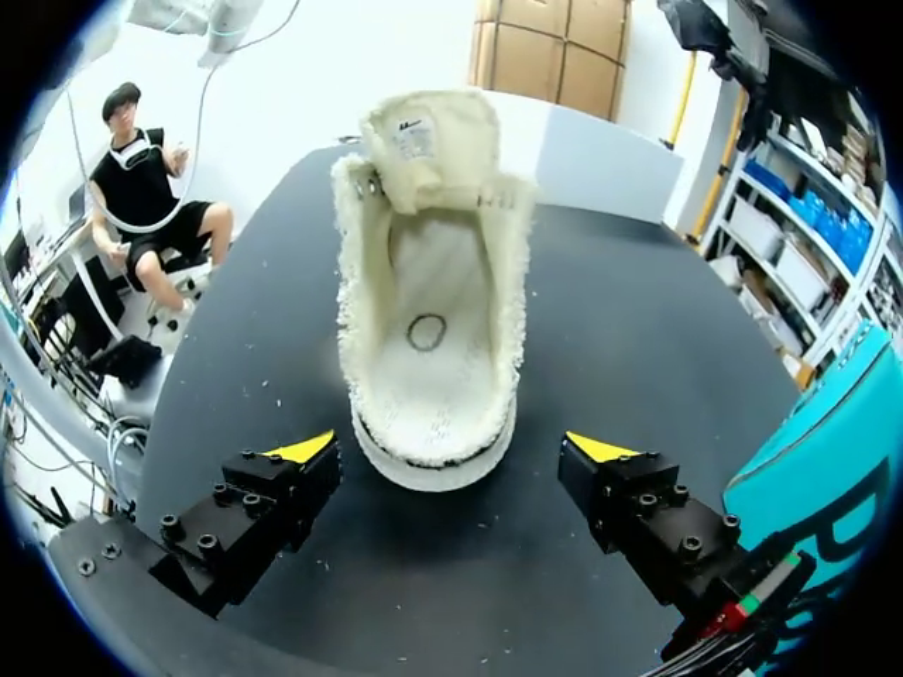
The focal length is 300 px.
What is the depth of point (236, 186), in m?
1.208
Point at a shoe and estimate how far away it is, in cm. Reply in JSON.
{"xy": [440, 327], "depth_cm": 17.8}
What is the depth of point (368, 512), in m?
0.113
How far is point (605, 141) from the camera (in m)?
0.299
